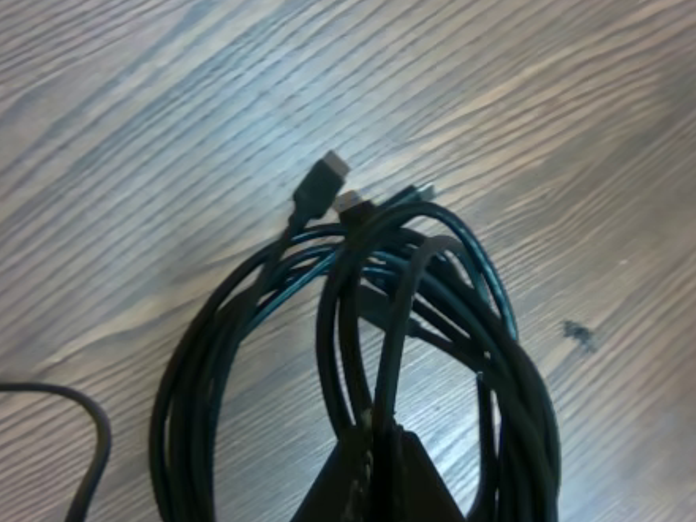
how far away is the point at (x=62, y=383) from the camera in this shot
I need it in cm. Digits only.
28.7
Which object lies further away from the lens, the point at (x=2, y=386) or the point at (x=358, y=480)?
point at (x=2, y=386)
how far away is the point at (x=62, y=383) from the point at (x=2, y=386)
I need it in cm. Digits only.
2.9
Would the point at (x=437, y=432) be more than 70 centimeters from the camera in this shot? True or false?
false
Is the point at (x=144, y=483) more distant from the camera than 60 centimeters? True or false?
false
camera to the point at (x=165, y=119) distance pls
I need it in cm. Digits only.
28.6
